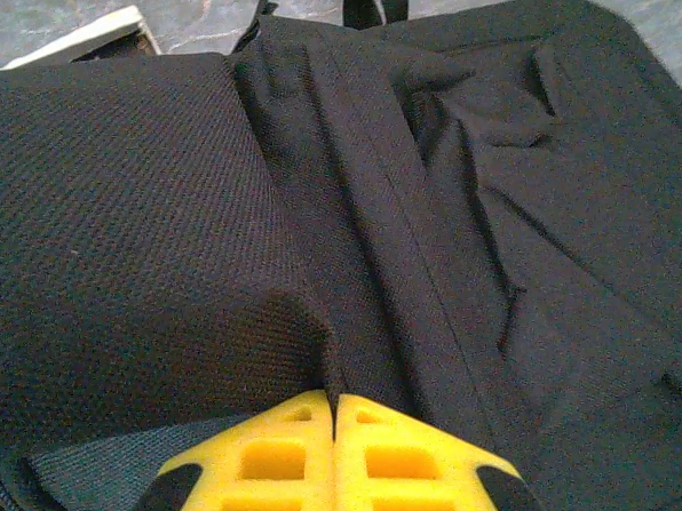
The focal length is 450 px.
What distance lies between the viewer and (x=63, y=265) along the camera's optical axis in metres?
0.074

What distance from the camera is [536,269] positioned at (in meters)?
0.214

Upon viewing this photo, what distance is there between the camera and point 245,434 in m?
0.073

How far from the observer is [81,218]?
0.080 m

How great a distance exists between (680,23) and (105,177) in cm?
47.0

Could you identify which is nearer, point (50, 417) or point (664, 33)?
point (50, 417)

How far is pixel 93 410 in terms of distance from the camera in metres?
0.074

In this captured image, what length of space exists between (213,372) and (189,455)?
0.019 metres

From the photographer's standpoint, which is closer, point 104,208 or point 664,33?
point 104,208

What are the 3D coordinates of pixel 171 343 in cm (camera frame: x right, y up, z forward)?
(-3.0, -1.5, 7.9)

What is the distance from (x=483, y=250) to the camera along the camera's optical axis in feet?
0.704

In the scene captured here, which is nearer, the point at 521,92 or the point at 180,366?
the point at 180,366

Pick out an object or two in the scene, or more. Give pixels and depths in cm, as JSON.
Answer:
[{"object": "student bag", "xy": [106, 206], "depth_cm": 8.4}]

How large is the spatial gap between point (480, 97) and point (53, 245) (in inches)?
8.73

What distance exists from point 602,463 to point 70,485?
21.5cm

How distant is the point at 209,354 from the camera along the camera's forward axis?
8.3cm

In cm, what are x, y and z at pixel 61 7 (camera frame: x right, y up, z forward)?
(-23.4, 20.8, 36.5)

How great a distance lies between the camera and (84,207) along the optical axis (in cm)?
8.2
